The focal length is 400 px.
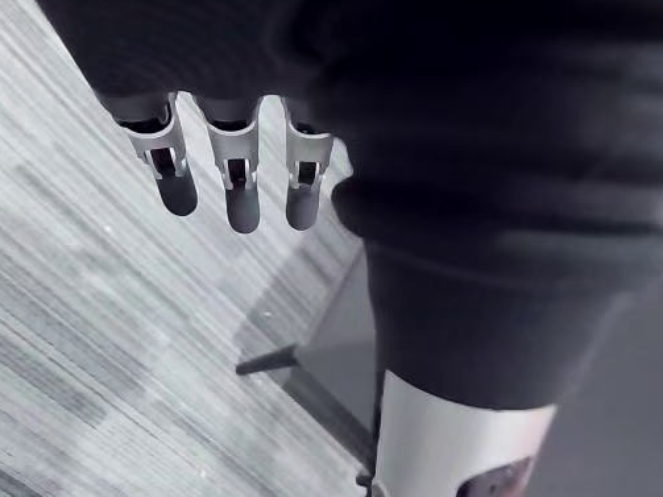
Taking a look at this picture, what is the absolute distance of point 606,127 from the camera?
45mm

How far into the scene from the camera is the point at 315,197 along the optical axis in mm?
171

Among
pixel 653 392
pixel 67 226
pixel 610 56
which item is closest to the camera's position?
pixel 610 56

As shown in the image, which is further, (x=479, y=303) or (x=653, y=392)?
(x=653, y=392)

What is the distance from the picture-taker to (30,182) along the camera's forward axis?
1.914ft

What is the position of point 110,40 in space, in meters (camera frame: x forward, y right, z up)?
(0.067, -0.036, 0.034)

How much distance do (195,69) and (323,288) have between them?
83.5 centimetres

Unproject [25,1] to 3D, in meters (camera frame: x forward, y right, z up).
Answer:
(0.659, -0.501, 0.402)

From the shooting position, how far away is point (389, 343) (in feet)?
0.215

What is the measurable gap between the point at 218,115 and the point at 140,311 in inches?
23.34

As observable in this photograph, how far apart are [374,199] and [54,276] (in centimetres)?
65.3

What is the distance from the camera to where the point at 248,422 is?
0.681 metres

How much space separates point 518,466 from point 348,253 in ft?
3.027

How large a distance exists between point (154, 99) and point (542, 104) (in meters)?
0.082

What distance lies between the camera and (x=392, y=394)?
6.6 centimetres

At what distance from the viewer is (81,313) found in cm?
56.9

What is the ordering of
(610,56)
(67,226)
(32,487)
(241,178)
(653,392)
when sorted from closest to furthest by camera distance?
1. (610,56)
2. (241,178)
3. (653,392)
4. (32,487)
5. (67,226)

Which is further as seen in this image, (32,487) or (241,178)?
(32,487)

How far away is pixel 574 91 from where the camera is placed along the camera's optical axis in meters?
0.044

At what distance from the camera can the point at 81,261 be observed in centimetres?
59.2

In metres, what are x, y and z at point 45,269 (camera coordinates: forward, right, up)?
(0.559, -0.415, -0.031)

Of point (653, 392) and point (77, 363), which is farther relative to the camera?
point (77, 363)

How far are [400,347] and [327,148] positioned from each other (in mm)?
97
